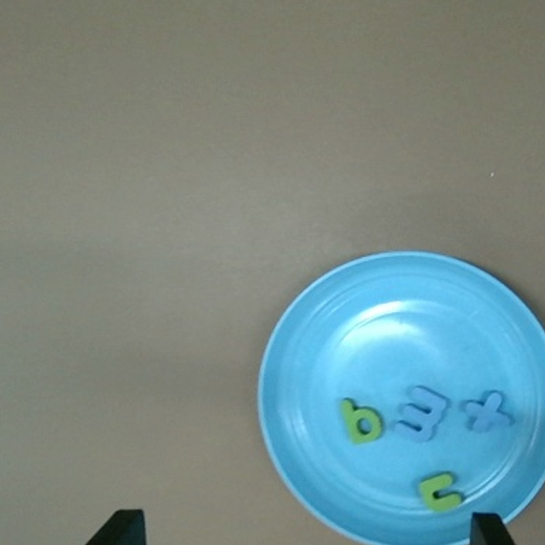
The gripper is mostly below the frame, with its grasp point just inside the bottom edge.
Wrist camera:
Give the distance from the end effector fingertips to the blue plate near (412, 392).
Answer:
roughly 21.6 cm
Do we move right or left to line up with the small green foam letter near (361, 420)?
Answer:
right
Report the depth value at the small green foam letter near (361, 420).
Answer:
roughly 38.5 cm
